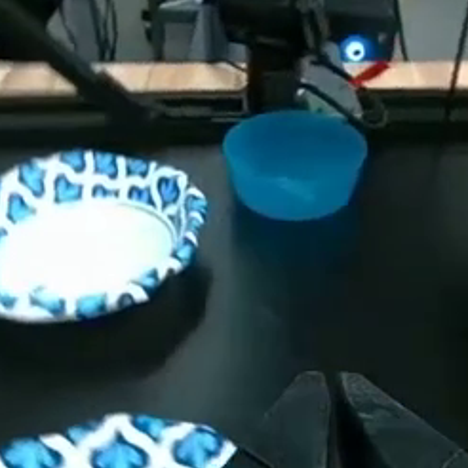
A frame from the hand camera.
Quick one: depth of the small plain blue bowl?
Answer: About 21.2 inches.
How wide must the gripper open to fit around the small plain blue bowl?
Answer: About 4.2 inches.
